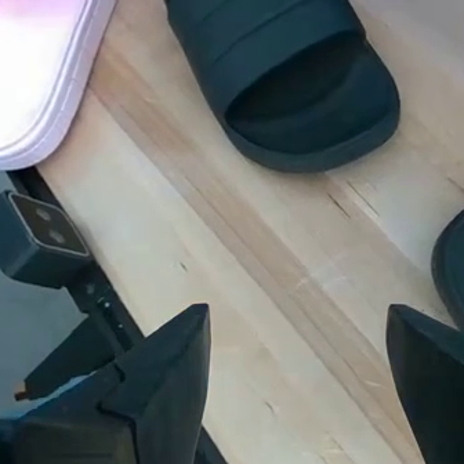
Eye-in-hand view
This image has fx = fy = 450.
Can you tell me whether the pink slide @ (40,36) or the textured strap @ (239,35) is farther from the gripper's fingertips?
The pink slide.
Which vertical direction in image space decreases the gripper's distance from the black slide @ (292,73)?
Up.
Versus the pink slide @ (40,36), is the black slide @ (292,73) further right or further left in the image?
Right.
